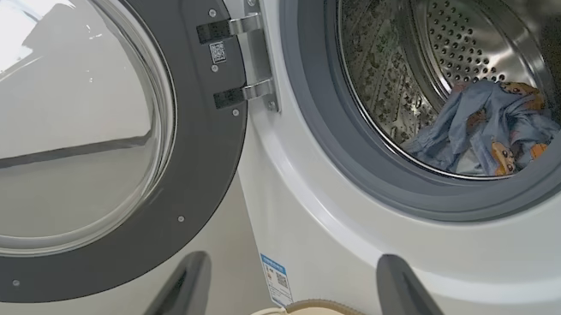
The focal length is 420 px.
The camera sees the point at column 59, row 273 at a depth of 0.469 m.
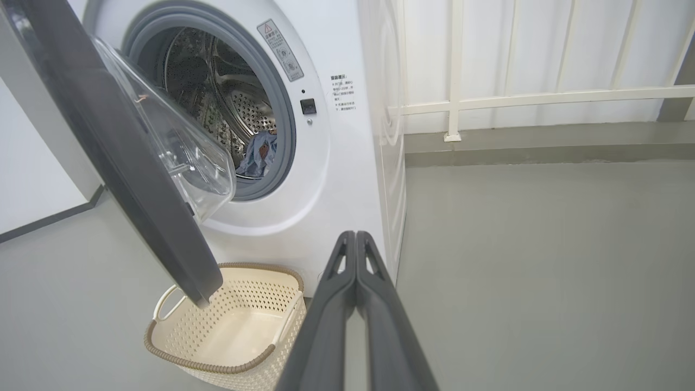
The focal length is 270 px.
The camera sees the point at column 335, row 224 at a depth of 0.485 m.
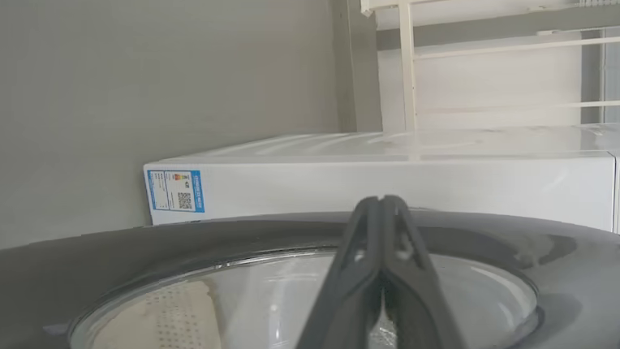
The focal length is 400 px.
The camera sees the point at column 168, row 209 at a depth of 0.678 m.
